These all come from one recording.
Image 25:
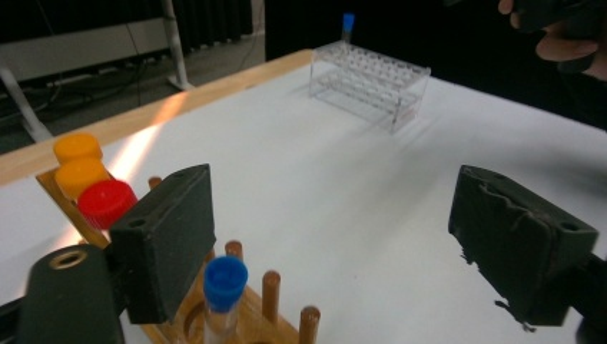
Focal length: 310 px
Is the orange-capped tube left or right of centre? Left.
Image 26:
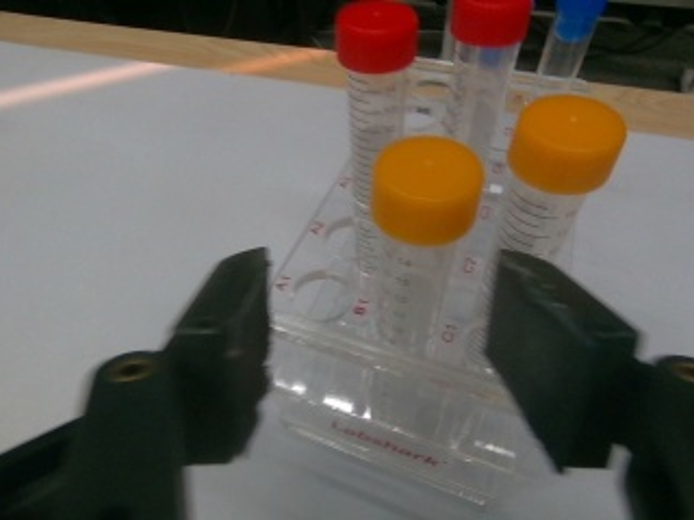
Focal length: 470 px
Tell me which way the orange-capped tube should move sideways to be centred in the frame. Left.
